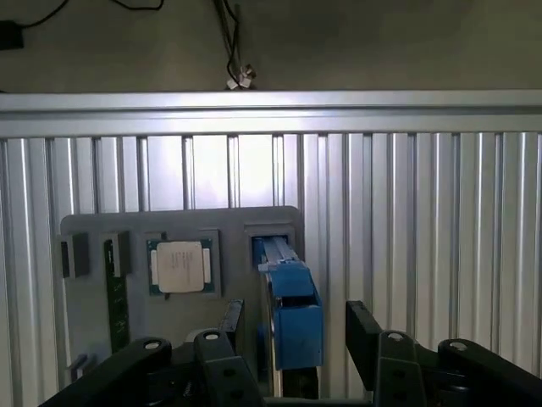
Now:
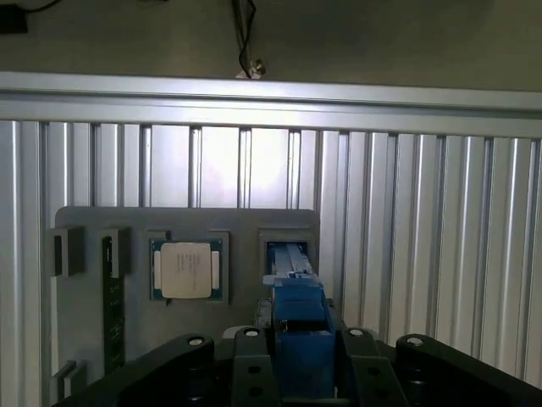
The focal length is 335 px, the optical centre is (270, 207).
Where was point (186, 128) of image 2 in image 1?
[179, 137]
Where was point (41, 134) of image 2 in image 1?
[47, 149]
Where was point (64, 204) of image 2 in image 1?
[71, 212]
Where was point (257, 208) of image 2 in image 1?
[246, 206]
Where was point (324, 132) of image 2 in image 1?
[305, 135]
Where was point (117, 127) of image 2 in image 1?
[116, 140]
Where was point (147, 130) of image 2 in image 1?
[143, 140]
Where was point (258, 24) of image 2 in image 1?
[248, 29]
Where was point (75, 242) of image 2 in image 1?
[82, 245]
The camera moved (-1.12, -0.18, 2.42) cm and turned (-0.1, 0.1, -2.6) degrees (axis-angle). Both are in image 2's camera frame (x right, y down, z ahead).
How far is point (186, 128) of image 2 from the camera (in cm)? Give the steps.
Same point in image 1: (179, 137)
Lens distortion: small
Without the rotation = (179, 137) rotated by (0.1, -0.1, 2.6) degrees = (182, 132)
Disparity in x = 182 - 186 = -4 px, too small to triangulate
Estimated depth ≈ 26.4 cm
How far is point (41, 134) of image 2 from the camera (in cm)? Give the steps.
Same point in image 1: (47, 149)
Lens distortion: small
Without the rotation = (47, 149) rotated by (0.1, -0.1, 2.6) degrees = (49, 138)
Disparity in x = 49 - 41 = 8 px, too small to triangulate
Estimated depth ≈ 26.1 cm
